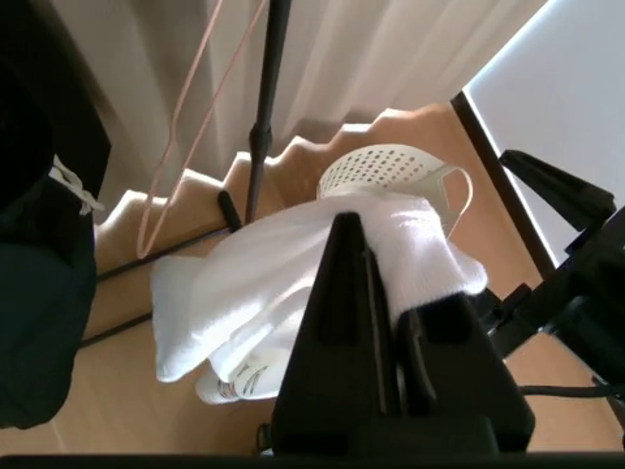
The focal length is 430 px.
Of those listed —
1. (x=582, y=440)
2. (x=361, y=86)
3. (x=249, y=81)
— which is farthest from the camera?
(x=582, y=440)

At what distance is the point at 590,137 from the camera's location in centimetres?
122.2

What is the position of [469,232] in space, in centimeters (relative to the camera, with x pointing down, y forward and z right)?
(-0.8, 158.8, 59.8)

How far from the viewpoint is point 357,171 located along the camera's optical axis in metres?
1.40

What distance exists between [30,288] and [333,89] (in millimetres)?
931

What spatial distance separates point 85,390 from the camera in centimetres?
123.0

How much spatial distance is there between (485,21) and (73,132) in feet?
3.47

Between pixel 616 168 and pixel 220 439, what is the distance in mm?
1404

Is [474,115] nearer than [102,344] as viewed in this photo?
No

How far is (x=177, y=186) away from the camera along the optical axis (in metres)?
1.40

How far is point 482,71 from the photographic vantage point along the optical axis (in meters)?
1.50

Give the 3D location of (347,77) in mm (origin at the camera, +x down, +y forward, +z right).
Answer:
(-428, 1158, 95)

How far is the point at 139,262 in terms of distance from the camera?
1.33m

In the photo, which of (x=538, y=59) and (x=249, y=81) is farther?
(x=538, y=59)

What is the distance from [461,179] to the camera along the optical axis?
1222 mm

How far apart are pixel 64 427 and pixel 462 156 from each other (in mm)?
1595

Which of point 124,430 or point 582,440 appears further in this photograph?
point 582,440

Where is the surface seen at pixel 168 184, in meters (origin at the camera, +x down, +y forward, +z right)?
(-0.153, 1.338, -0.437)

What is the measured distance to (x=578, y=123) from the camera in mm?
1240

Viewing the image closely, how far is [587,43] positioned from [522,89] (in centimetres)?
25.8

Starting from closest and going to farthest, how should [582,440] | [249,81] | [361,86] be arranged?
[249,81]
[361,86]
[582,440]

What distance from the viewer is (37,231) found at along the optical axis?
49.8 cm

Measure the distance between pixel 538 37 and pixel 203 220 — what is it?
119.5 centimetres
